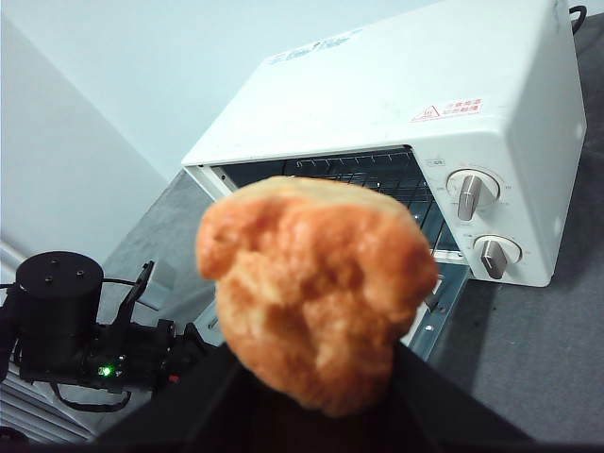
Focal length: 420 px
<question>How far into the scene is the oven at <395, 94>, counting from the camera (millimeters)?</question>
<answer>347</answer>
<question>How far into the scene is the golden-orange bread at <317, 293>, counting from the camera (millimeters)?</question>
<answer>78</answer>
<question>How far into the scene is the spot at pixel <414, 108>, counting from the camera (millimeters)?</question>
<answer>320</answer>
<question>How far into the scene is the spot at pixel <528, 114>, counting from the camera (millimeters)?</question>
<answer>291</answer>
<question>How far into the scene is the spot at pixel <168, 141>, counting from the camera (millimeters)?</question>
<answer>1211</answer>
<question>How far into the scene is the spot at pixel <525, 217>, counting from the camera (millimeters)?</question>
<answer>312</answer>
